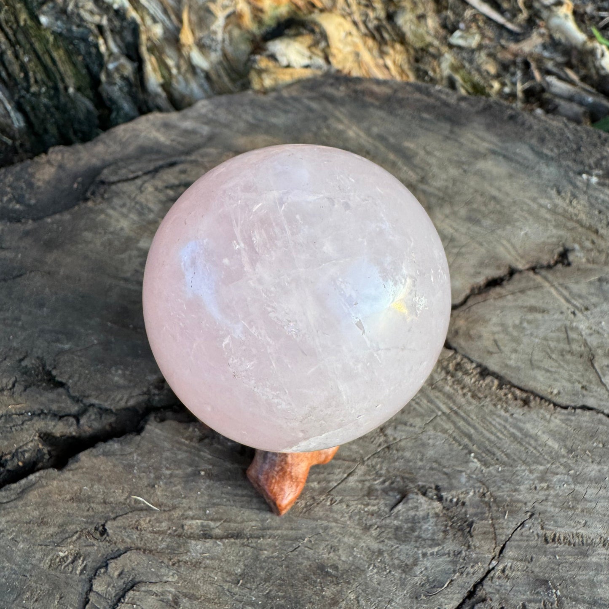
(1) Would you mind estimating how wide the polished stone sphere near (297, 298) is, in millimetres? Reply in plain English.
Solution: Somewhere near 70 mm.
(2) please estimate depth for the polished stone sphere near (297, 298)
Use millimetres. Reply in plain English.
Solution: Estimated at 180 mm.
